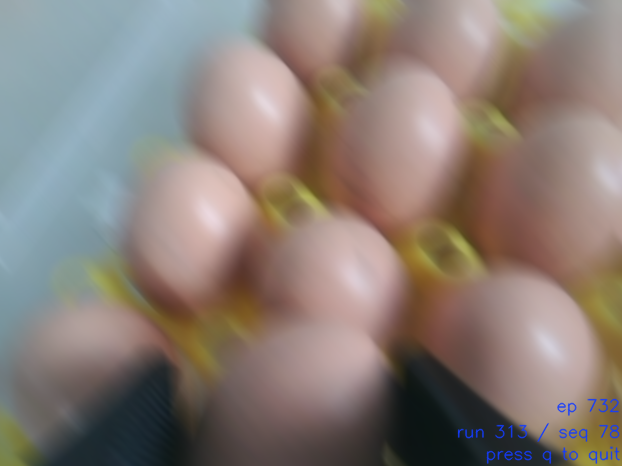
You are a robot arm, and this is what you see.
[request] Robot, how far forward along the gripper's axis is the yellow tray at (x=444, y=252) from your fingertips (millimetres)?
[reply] approximately 49 millimetres
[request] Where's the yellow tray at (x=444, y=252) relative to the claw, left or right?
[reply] right
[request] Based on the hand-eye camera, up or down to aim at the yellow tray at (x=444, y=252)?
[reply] up
